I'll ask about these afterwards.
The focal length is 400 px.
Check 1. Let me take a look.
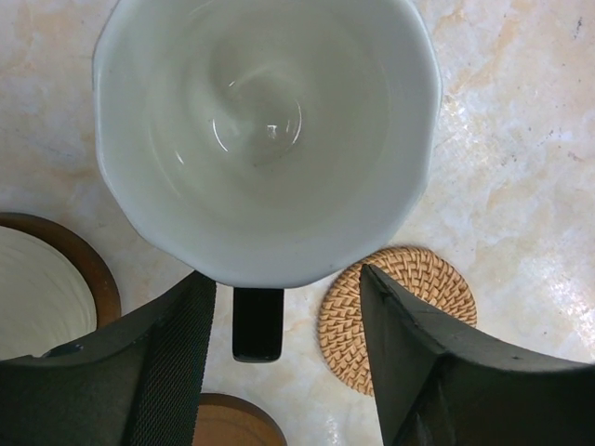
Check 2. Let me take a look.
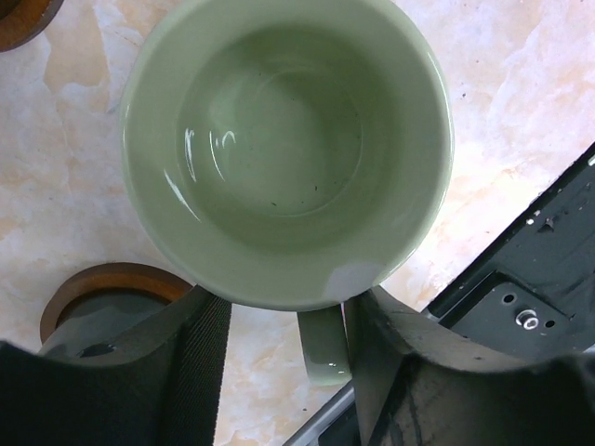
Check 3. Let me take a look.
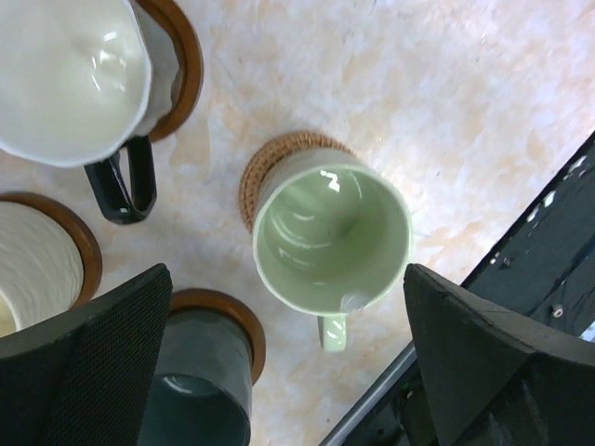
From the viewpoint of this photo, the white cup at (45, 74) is 19.8 cm away.
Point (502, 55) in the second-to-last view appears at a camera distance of 19.2 cm.
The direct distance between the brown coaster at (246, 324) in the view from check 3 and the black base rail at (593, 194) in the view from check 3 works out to 29.2 cm.
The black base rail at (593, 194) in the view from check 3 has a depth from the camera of 31.7 cm.
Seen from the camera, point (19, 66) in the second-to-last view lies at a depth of 17.9 cm.
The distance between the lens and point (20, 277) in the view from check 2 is 23.3 cm.
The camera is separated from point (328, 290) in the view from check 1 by 23.8 cm.
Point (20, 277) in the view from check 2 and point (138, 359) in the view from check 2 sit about 21.9 cm from each other.
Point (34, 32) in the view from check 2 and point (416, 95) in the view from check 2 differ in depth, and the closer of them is point (416, 95) in the view from check 2.
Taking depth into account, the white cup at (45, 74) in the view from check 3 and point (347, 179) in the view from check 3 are 19.5 cm apart.
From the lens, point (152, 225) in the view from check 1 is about 9.6 cm away.
